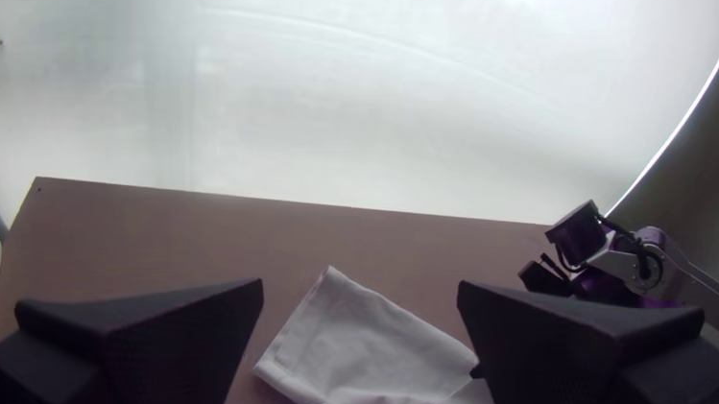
Please determine how far apart the point at (571, 217) and the point at (218, 270) are.
1. 16.0 inches
2. 52.8 inches
3. 23.8 inches
4. 35.5 inches
1.
Roughly how far is the point at (632, 245) from the point at (391, 227) in the actual scene?
1. 19.8 inches
2. 13.4 inches
3. 29.4 inches
2.
Camera distance of the point at (147, 72)?
1. 15.6 inches
2. 33.9 inches
3. 73.7 inches
4. 7.2 inches
1.
I'd like the distance from the camera to the point at (223, 204).
1. 29.6 inches
2. 16.8 inches
2.
Q: distance between the point at (223, 204) and the point at (549, 15)?
1. 17.4 inches
2. 24.8 inches
2.
Does the point at (218, 270) lie farther from the camera than the point at (571, 217)?
1. Yes
2. No
1.
